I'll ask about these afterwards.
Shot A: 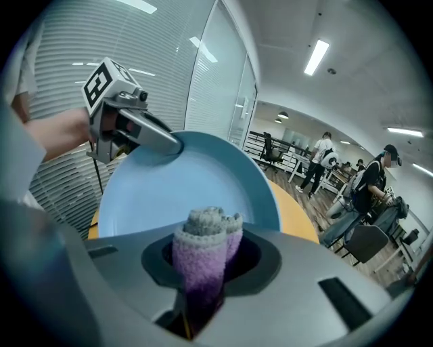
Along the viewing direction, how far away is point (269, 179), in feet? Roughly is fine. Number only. 8
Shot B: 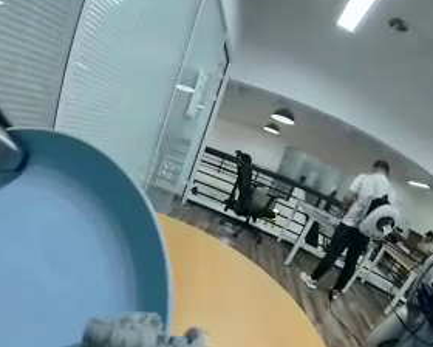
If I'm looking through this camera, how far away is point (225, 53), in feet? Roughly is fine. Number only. 11
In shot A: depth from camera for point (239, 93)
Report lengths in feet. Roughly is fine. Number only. 5
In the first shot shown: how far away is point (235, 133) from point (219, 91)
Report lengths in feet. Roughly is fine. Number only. 4
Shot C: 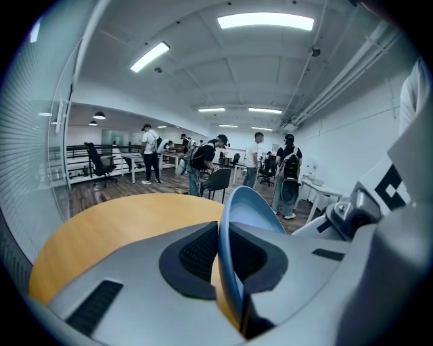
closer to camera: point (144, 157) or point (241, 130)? point (144, 157)
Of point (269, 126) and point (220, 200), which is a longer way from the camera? point (269, 126)
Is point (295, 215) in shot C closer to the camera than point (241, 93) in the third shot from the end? no
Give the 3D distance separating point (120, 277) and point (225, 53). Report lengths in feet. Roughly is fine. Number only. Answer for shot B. 12
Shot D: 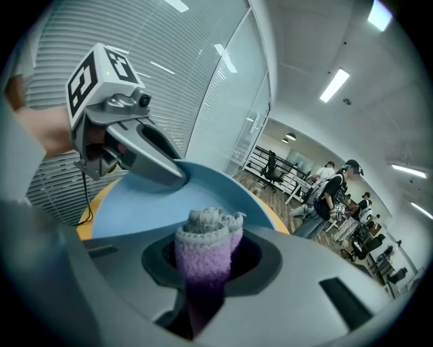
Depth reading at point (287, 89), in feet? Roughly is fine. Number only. 8
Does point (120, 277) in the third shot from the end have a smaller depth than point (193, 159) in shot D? yes
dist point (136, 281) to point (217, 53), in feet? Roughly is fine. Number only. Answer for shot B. 10
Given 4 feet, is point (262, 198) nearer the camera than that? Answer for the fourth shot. no
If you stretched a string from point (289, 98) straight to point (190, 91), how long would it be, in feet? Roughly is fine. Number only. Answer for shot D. 13
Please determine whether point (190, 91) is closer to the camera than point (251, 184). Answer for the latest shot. yes
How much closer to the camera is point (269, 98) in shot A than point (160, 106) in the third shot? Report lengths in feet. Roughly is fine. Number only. 2
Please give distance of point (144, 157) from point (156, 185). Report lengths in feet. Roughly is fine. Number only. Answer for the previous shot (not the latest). 3
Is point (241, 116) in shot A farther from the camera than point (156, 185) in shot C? no
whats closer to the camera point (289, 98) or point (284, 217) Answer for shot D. point (284, 217)
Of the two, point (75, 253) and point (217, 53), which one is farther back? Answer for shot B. point (217, 53)
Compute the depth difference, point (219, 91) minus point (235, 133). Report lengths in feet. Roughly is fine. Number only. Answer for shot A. -4
